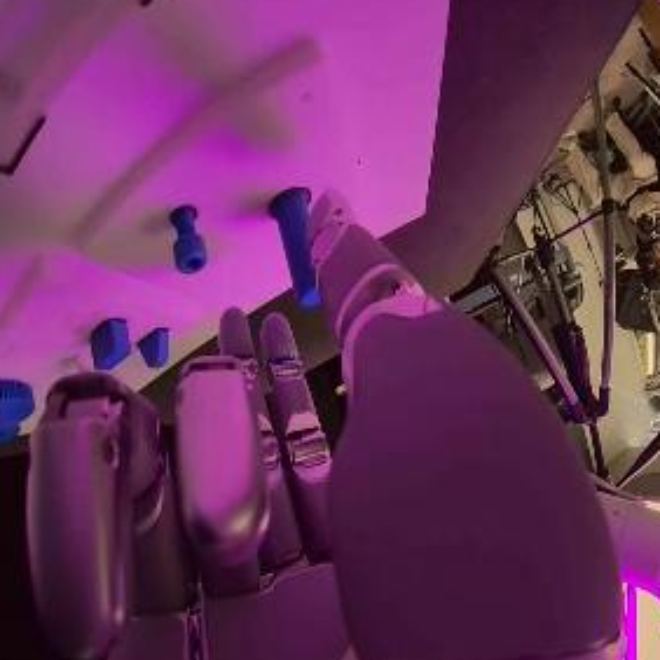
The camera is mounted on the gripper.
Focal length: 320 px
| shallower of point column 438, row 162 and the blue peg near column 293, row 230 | the blue peg near column 293, row 230 |
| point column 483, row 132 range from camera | 0.173 m |
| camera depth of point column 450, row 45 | 0.108 m |
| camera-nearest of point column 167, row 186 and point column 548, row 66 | point column 167, row 186 |
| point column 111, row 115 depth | 0.078 m |
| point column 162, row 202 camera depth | 0.111 m |
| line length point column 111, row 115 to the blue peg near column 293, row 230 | 0.082 m |
